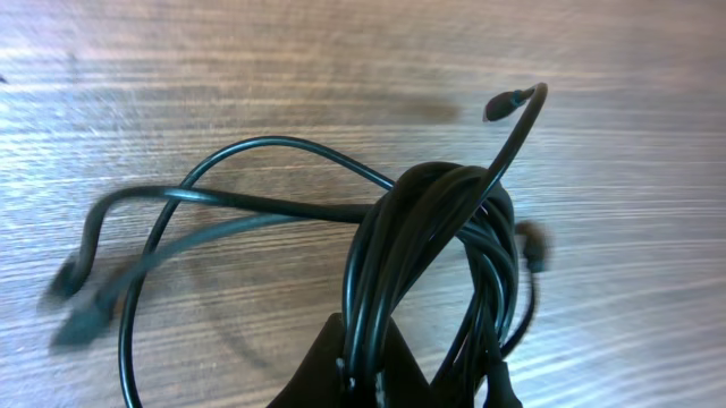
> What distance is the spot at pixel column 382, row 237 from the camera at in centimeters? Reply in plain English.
The distance between the lens and the spot at pixel column 382, row 237 is 8.6 cm.
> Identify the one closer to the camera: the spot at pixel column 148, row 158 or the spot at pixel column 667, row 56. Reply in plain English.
Measured from the camera, the closer of the spot at pixel column 148, row 158 and the spot at pixel column 667, row 56 is the spot at pixel column 148, row 158.
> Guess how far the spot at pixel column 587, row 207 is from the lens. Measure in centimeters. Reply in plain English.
From where the picture was taken, the spot at pixel column 587, row 207 is about 20.1 cm away.
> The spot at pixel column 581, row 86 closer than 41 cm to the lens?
yes
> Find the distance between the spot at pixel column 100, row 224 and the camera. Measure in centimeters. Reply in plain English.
Relative to the camera, the spot at pixel column 100, row 224 sits at a depth of 13.3 cm.
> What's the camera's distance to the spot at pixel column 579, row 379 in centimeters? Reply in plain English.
The spot at pixel column 579, row 379 lies at roughly 21.1 cm from the camera.
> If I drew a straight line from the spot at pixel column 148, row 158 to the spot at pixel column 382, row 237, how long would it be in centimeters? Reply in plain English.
The spot at pixel column 148, row 158 and the spot at pixel column 382, row 237 sit about 10.1 cm from each other.
